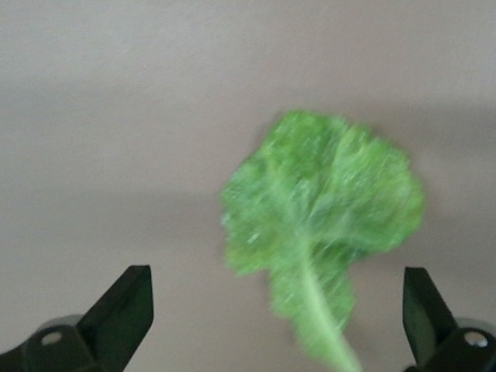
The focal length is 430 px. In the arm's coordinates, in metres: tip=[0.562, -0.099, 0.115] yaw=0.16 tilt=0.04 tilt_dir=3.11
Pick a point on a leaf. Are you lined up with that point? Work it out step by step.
Leaf: pixel (326, 197)
Where the gripper would land: (295, 211)
Gap right in the picture ≈ 0.021 m
Gap up in the picture ≈ 0.010 m
Picture right, in the arm's axes = (cos(yaw), sin(yaw)) = (cos(0.16), sin(0.16)) = (0.987, 0.159)
Picture up, in the arm's axes = (-sin(yaw), cos(yaw)) = (-0.159, 0.987)
Move = gap right × picture right + gap up × picture up = 0.021 × (0.987, 0.159) + 0.010 × (-0.159, 0.987) = (0.019, 0.013) m
New position = tip + move = (0.562, -0.099) + (0.019, 0.013) = (0.581, -0.086) m
Distance to move = √(0.019² + 0.013²) = 0.023 m
Lined up (within 0.02 m)? 0.023 ≥ 0.02, so no
